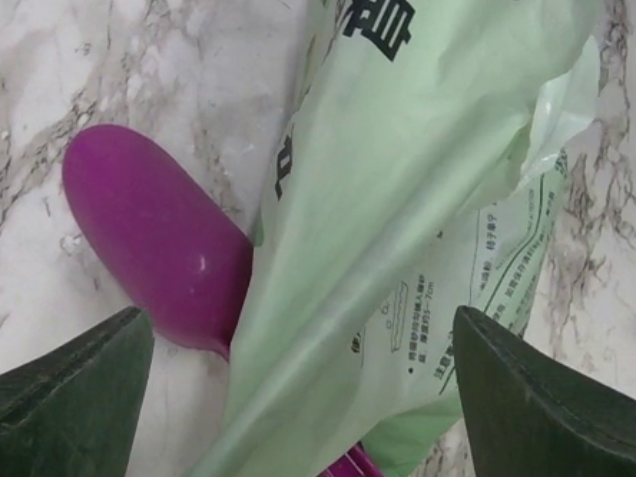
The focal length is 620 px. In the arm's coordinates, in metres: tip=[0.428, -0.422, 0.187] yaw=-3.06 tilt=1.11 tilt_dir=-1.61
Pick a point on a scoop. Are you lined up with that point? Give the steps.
Scoop: at (171, 245)
Where the gripper would land, going straight down: (300, 320)
Error right in the image ≈ -0.034 m
Error up in the image ≈ 0.044 m
Image right, in the arm's axes = (cos(yaw), sin(yaw)) = (cos(-3.06), sin(-3.06)) = (-0.997, -0.082)
Image up, in the arm's axes = (-sin(yaw), cos(yaw)) = (0.082, -0.997)
Move = error right · image right + error up · image up = -0.034 · (-0.997, -0.082) + 0.044 · (0.082, -0.997) = (0.038, -0.041) m
Target = tip + move = (0.428, -0.422) + (0.038, -0.041) = (0.466, -0.463) m
Distance to move = √(0.038² + (-0.041)²) = 0.056 m
Lined up (within 0.02 m)? 0.056 ≥ 0.02, so no
